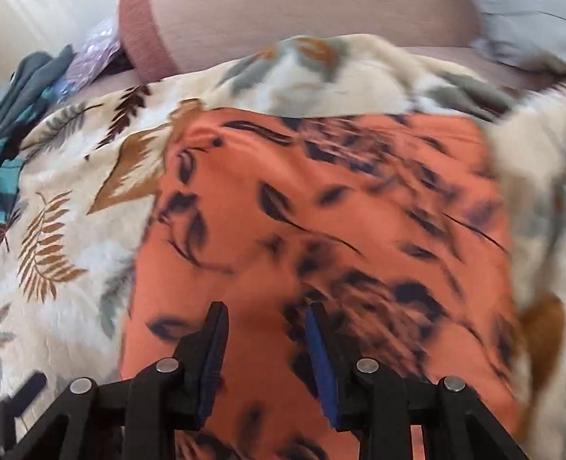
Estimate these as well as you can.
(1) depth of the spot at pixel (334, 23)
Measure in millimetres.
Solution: roughly 302 millimetres
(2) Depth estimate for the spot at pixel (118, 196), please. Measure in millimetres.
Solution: roughly 224 millimetres
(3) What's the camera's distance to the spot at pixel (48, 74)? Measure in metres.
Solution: roughly 0.405 metres
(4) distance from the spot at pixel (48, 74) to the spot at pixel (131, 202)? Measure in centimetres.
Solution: roughly 51.5 centimetres
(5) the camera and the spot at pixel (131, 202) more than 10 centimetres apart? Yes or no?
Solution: yes
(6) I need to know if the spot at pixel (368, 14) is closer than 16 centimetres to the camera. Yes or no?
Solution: no
